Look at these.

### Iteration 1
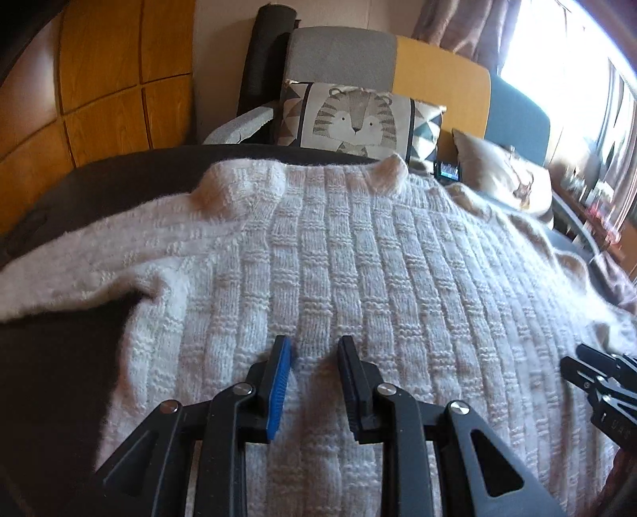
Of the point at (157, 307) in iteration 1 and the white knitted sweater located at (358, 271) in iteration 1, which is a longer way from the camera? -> white knitted sweater located at (358, 271) in iteration 1

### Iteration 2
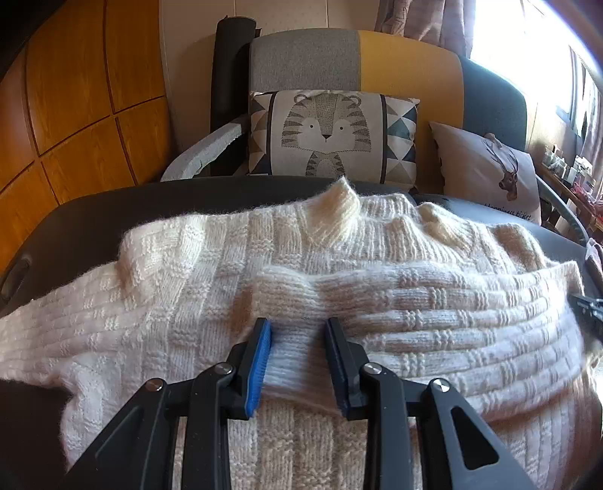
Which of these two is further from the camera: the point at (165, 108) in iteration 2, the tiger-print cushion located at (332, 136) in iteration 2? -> point at (165, 108) in iteration 2
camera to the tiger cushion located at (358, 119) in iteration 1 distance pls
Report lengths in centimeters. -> 60.2
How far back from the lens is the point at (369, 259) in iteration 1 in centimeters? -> 16.8
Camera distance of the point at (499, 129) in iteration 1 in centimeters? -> 58.5
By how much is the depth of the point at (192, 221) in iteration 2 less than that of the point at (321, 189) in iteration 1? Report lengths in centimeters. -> 5.1
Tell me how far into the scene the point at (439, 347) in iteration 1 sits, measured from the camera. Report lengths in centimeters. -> 12.6
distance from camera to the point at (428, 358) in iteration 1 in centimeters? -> 12.2
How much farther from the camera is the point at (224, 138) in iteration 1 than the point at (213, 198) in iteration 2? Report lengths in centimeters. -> 18.1
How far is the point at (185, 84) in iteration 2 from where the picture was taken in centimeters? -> 78.4
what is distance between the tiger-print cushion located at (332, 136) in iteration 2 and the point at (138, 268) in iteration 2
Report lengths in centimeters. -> 58.8
